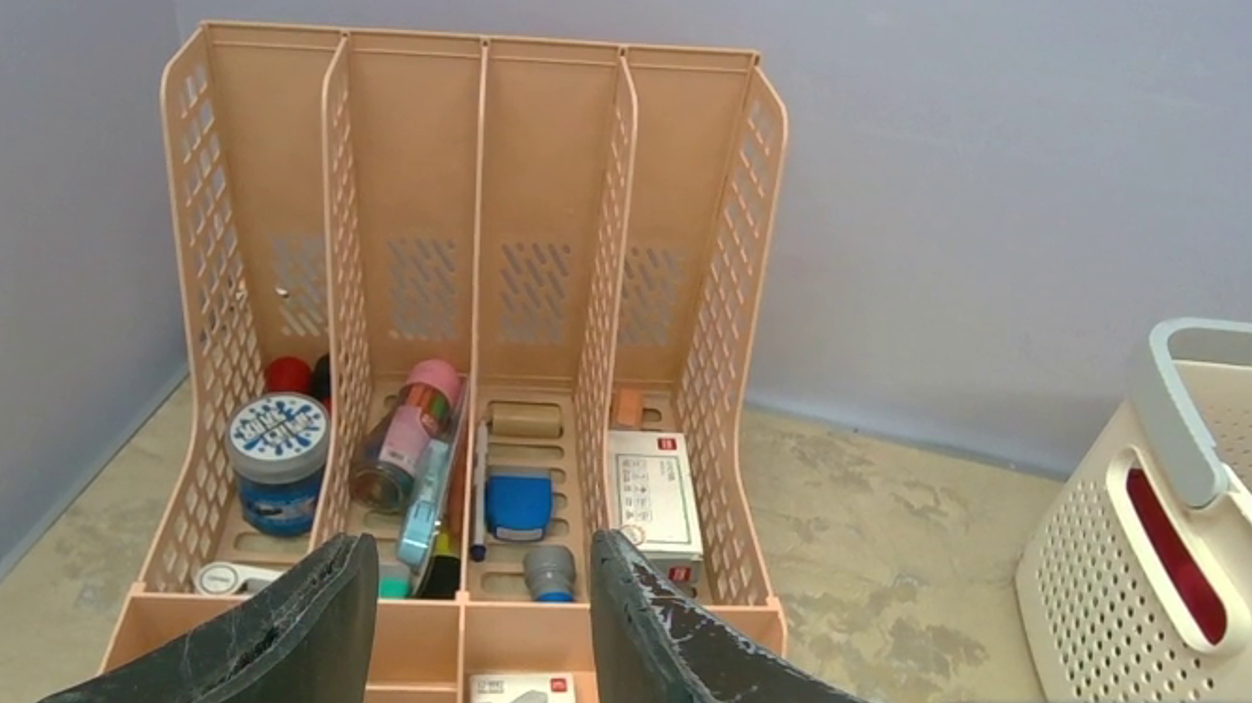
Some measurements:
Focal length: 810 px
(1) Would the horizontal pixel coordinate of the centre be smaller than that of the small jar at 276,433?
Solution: no
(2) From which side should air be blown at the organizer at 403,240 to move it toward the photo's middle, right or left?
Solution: left
